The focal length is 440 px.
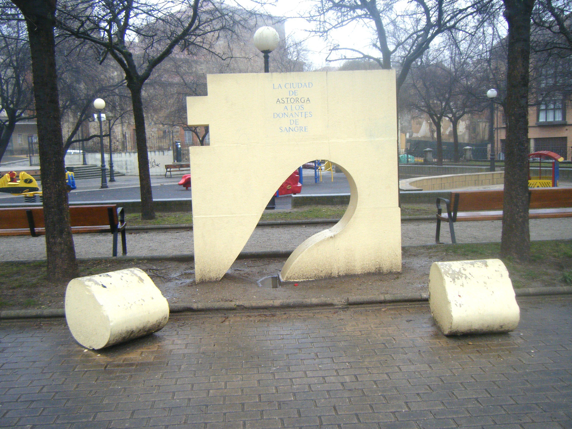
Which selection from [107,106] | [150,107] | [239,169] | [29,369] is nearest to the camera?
[29,369]

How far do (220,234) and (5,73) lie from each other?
17.9 m

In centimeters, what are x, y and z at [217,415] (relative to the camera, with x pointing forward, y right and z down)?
(331, -51, 150)

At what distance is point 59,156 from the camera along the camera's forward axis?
6.42m

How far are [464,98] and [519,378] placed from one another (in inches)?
1211

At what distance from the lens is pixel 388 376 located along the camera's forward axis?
386cm

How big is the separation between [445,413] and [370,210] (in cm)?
361

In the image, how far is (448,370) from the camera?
3.93m

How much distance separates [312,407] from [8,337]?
12.0 ft

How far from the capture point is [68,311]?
472 cm

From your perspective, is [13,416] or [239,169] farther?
[239,169]

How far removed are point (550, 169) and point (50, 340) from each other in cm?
2412

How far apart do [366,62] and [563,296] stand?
31676mm

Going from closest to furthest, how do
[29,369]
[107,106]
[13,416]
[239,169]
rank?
[13,416] < [29,369] < [239,169] < [107,106]

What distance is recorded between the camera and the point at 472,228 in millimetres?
10875

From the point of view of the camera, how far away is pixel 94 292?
4457 millimetres

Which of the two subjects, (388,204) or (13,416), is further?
(388,204)

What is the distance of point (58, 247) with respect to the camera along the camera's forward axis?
6.50m

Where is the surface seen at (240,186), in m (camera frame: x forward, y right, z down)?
(6.31, -0.65, -0.40)

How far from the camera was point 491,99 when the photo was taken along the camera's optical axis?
23500mm

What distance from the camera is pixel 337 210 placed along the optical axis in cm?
1310

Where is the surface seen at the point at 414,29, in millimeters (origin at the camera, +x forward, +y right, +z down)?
(12391, 3590, -5171)

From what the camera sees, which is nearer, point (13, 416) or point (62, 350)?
point (13, 416)
